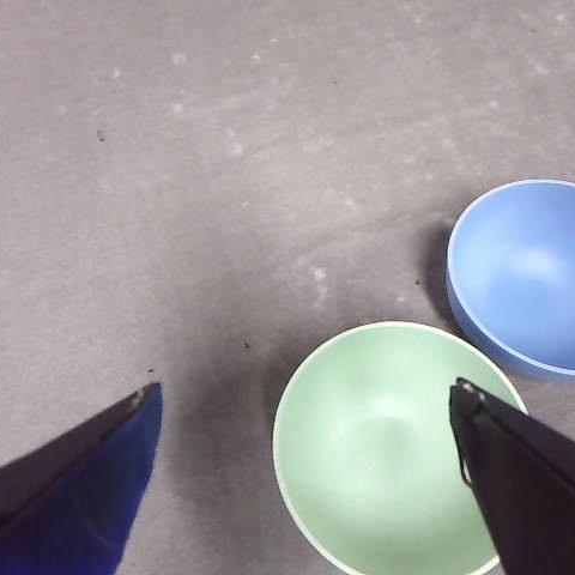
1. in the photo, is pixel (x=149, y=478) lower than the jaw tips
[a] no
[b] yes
[b]
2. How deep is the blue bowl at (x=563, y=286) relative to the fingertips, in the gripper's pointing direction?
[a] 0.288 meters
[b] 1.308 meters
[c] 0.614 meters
[a]
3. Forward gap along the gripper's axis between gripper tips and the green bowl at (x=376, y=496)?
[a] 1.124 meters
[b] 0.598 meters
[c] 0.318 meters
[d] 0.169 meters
[d]
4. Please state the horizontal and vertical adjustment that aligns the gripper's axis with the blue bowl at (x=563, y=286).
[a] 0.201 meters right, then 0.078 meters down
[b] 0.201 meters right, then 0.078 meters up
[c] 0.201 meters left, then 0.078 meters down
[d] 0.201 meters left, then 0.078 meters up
[a]
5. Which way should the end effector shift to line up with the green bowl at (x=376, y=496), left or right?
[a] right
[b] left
[a]
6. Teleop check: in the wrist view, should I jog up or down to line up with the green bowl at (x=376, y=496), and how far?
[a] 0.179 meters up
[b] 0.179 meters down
[b]
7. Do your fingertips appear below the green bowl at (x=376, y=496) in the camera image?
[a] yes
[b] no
[b]
